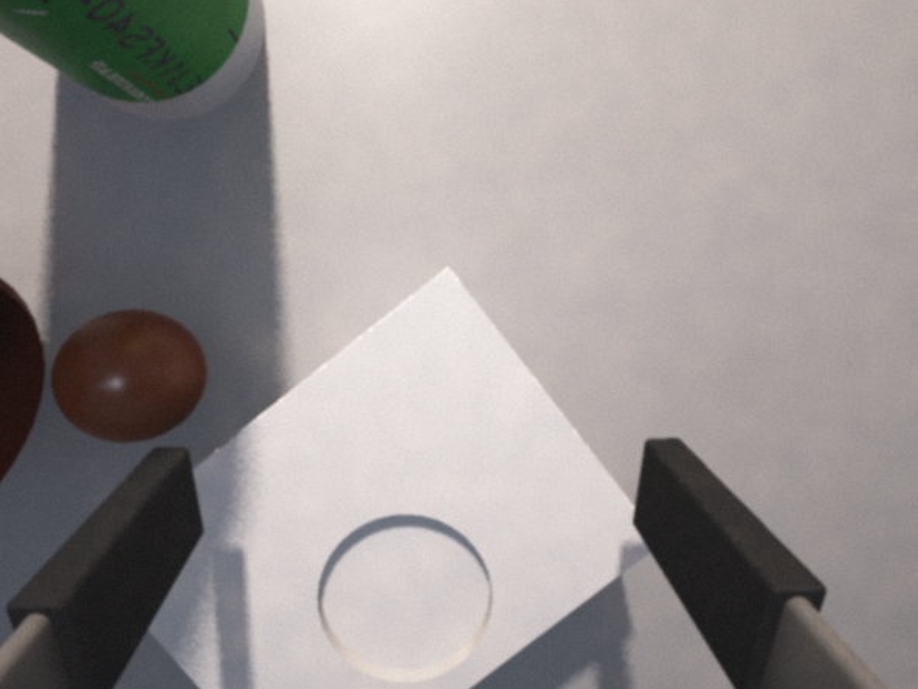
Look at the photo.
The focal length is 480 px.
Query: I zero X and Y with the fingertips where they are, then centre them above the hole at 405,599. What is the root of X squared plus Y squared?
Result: 0.041 m.
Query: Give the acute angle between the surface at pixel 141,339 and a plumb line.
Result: 38°.
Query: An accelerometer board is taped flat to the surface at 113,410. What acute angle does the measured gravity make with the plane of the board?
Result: 66°.
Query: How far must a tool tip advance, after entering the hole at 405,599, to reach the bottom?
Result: 0.004 m.
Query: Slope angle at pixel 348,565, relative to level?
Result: 0°.
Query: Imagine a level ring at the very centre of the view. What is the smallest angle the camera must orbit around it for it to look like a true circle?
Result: 8°.
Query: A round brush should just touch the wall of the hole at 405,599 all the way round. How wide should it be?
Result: 0.047 m.
